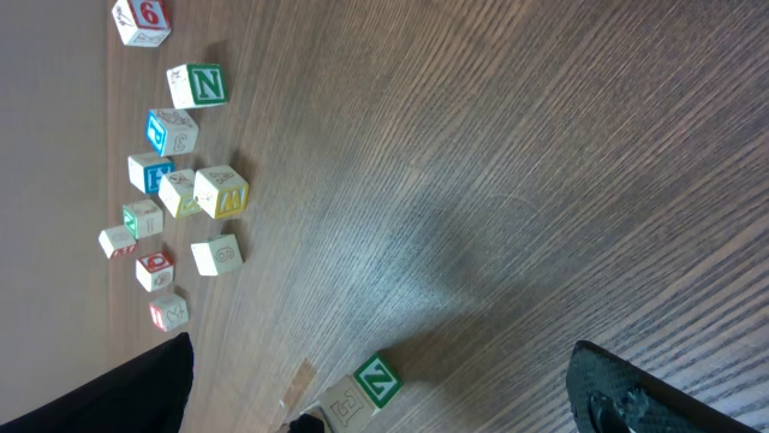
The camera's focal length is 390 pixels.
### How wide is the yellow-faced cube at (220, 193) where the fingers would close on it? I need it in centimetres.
Something like 4.5 centimetres.

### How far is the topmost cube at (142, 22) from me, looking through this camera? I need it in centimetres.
Depth: 31.5 centimetres.

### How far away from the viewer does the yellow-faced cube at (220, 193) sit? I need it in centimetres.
The camera is 30.5 centimetres from the yellow-faced cube at (220, 193).

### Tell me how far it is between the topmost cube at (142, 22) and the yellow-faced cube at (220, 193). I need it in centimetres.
It comes to 15.7 centimetres.

